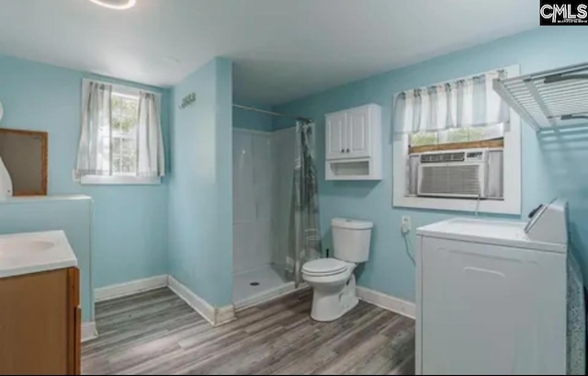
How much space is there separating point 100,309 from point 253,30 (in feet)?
8.70

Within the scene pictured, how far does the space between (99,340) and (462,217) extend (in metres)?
2.61

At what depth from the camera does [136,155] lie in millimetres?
3117

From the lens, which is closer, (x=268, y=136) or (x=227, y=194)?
(x=227, y=194)

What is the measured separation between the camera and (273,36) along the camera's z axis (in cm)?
215

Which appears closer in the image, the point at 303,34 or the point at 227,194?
the point at 303,34

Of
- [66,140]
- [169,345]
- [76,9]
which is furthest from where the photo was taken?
[66,140]

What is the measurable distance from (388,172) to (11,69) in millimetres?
3297

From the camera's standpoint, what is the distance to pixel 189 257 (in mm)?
2947

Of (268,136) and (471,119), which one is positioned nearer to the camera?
(471,119)

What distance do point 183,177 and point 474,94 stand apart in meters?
2.64

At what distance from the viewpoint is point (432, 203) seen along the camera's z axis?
8.23 feet

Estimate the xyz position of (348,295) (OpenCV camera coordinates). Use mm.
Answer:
(499, 981, 2801)

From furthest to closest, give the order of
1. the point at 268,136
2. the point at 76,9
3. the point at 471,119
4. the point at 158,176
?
the point at 268,136 > the point at 158,176 > the point at 471,119 > the point at 76,9

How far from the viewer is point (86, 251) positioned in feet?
7.34

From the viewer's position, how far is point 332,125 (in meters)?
3.12

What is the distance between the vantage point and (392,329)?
221cm

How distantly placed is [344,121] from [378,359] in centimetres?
248

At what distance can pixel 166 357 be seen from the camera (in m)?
0.76

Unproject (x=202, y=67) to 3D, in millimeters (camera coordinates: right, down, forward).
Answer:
(-806, -1061, 2705)

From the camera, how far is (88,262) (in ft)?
7.34

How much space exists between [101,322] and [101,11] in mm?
2227

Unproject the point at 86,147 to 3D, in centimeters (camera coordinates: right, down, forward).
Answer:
(-191, -37, 282)
